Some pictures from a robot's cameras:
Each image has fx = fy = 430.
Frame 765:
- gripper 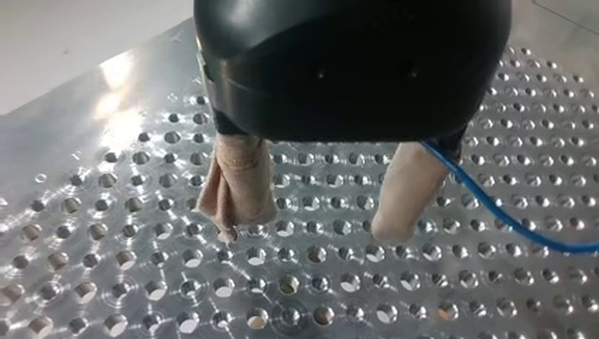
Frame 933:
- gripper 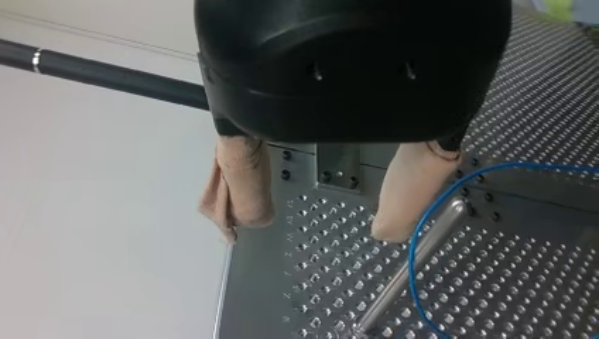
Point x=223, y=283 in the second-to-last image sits 7.4 in from the camera.
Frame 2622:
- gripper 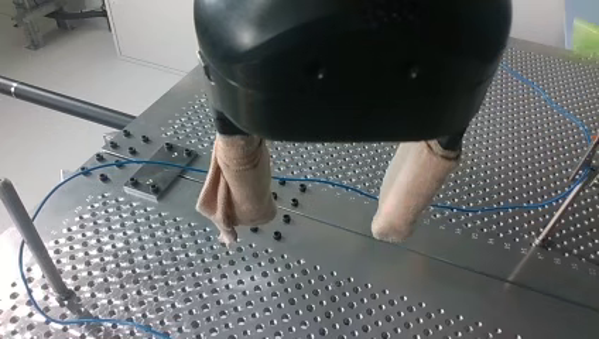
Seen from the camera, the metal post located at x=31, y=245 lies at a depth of 14.8 in.
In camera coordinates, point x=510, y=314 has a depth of 18.2 in.
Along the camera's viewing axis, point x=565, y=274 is 20.0 in out.
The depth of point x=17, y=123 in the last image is 68.7 in.
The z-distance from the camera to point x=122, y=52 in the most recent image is 81.8 in.
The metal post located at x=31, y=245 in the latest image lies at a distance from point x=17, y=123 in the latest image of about 66.1 in.
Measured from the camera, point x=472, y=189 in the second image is 20.0 in away.
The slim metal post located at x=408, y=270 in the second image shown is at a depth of 10.6 in.
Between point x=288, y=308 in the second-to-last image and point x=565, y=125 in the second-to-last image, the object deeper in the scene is point x=565, y=125 in the second-to-last image.
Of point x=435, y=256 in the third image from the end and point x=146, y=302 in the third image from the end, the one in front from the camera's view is point x=146, y=302 in the third image from the end.
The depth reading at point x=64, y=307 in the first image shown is 6.9 in.
